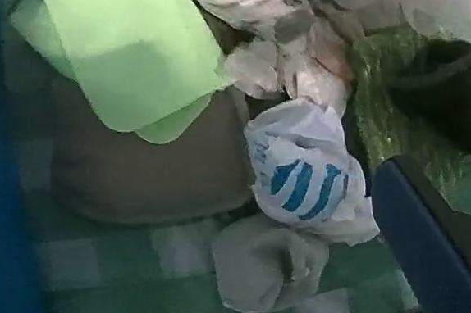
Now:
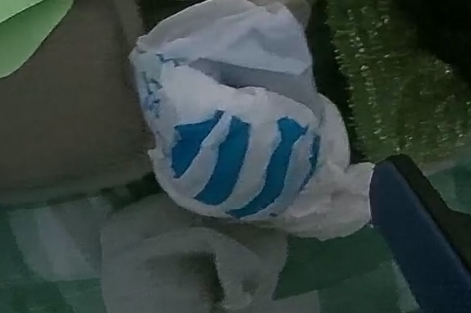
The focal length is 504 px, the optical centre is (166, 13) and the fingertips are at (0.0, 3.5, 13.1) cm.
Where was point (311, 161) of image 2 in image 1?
[343, 189]
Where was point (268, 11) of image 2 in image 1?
[322, 107]
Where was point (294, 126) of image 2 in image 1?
[334, 169]
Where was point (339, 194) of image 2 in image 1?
[359, 211]
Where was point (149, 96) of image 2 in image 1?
[258, 153]
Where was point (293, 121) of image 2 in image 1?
[334, 166]
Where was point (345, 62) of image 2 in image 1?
[365, 136]
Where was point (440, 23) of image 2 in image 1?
[420, 115]
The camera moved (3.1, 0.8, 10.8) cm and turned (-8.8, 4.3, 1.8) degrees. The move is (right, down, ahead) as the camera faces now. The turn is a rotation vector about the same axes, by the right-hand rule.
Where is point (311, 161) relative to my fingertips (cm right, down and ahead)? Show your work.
Match in image 1: (343, 189)
Lens distortion: too large to triangulate
Depth ≈ 11.8 cm
Right of the camera ≈ 3.6 cm
Down from the camera ≈ 3.7 cm
Offset = (right, down, depth) - fingertips = (3.6, 3.7, 11.8) - (0.0, 3.5, 13.1) = (3.6, 0.2, -1.3) cm
If I closed now, would that point be between the fingertips? maybe
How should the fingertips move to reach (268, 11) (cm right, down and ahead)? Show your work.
Match in image 1: (322, 107)
Lens distortion: too large to triangulate
Depth ≈ 13.1 cm
Right of the camera = (x - centre x) × depth / focal length = (268 - 166) × 13.1 / 504 = 2.7 cm
Down from the camera = (y - centre y) × depth / focal length = (11 - 13) × 13.1 / 504 = -0.1 cm
Offset = (right, down, depth) - fingertips = (2.7, -0.1, 13.1) - (0.0, 3.5, 13.1) = (2.7, -3.6, 0.0) cm
If I closed now, would that point be between the fingertips? no
